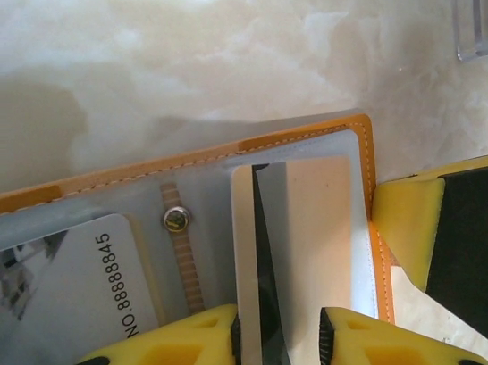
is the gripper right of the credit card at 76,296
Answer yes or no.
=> Yes.
